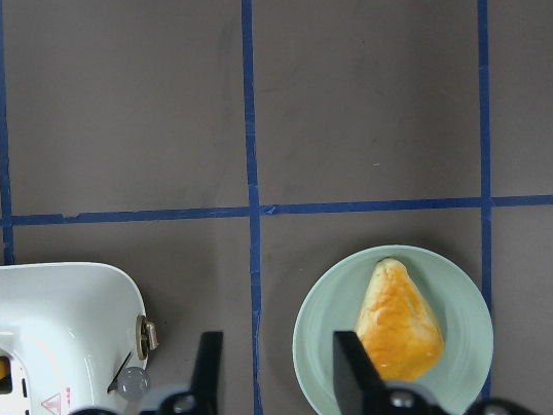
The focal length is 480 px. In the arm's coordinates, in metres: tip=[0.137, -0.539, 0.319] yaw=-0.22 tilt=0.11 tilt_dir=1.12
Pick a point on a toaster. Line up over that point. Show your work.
Toaster: at (68, 325)
Spot straight below the gripper: (248, 248)
Error right in the image ≈ -0.130 m
Error up in the image ≈ -0.032 m
Image right, in the arm's axes = (cos(yaw), sin(yaw)) = (cos(-0.22), sin(-0.22)) = (0.976, -0.218)
Image up, in the arm's axes = (-sin(yaw), cos(yaw)) = (0.218, 0.976)
Move = error right × image right + error up × image up = -0.130 × (0.976, -0.218) + (-0.032) × (0.218, 0.976) = (-0.134, -0.003) m
Goal = tip + move = (0.137, -0.539) + (-0.134, -0.003) = (0.003, -0.542) m
Distance to move = √((-0.134)² + (-0.003)²) = 0.134 m
Lined up before the move (within 0.02 m)? 0.134 ≥ 0.02, so no
